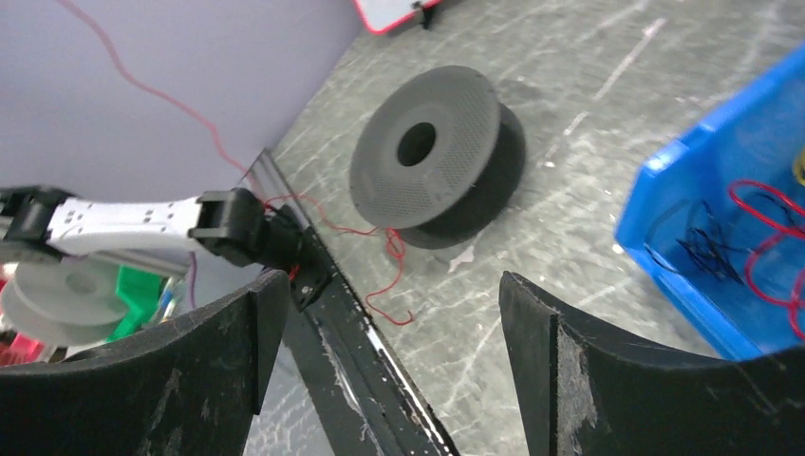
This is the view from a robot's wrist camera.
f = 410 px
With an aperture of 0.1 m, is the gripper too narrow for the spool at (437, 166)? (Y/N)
Y
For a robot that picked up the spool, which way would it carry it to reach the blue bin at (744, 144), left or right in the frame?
right
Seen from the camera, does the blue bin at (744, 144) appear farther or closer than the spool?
closer
